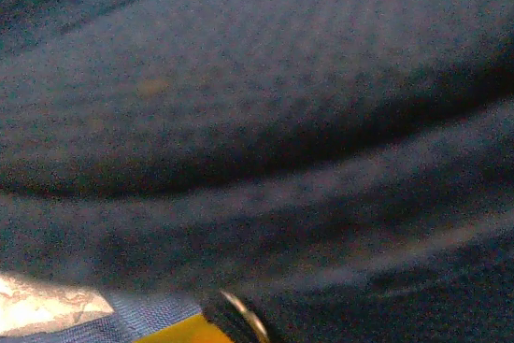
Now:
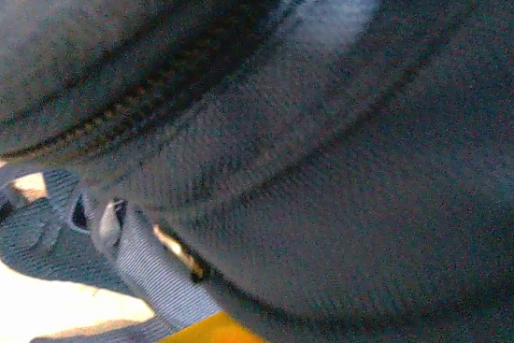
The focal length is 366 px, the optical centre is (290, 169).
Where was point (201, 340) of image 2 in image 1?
on the gripper
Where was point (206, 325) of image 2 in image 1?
on the gripper
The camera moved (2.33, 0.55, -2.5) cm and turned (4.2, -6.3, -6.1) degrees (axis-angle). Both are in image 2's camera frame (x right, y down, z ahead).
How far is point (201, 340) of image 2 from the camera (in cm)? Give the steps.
Match in image 1: it moves with the camera, so can't triangulate
Depth ≈ 6.7 cm
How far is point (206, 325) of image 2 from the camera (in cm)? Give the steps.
Match in image 1: it moves with the camera, so can't triangulate
Depth ≈ 7.2 cm
